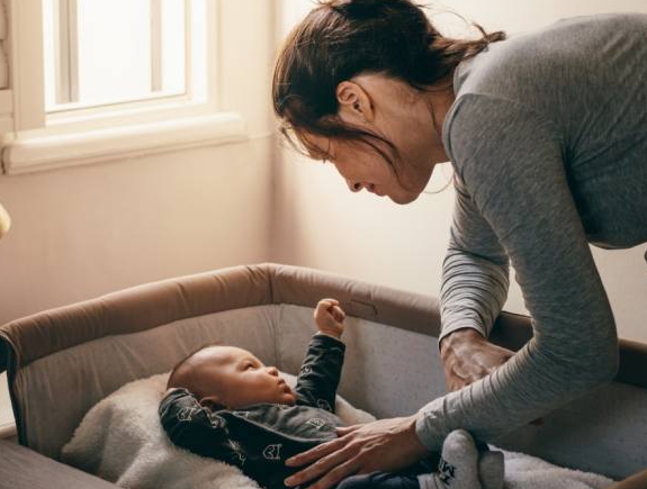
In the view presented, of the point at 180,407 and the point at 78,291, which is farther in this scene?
the point at 78,291

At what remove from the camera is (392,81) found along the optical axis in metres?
1.53

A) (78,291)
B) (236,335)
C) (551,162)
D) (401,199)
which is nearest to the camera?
(551,162)

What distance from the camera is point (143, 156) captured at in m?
2.75

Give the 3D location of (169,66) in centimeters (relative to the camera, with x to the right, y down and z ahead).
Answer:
(-35, -40, 294)

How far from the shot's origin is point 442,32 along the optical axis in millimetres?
2643

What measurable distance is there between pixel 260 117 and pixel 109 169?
0.44m

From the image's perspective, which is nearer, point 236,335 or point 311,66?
point 311,66

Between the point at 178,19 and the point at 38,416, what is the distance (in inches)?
50.7

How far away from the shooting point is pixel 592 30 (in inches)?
56.6

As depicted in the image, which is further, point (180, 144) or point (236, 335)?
point (180, 144)

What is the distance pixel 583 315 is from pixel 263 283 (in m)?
0.87

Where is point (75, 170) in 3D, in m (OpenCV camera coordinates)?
(-0.50, -0.15, 2.64)

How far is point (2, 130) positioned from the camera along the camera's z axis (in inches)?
94.9

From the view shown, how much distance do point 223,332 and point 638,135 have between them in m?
0.90

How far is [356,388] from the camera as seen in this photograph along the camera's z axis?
6.90 ft

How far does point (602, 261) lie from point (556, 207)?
1121 mm

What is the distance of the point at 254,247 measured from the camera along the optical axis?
3.06 meters

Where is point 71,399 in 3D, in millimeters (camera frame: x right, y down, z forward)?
(-366, 225, 1886)

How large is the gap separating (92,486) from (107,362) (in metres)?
0.38

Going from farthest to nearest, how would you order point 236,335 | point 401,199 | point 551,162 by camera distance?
point 236,335, point 401,199, point 551,162

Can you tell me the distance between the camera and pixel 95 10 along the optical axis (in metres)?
2.78

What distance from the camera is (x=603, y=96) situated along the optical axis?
1395mm
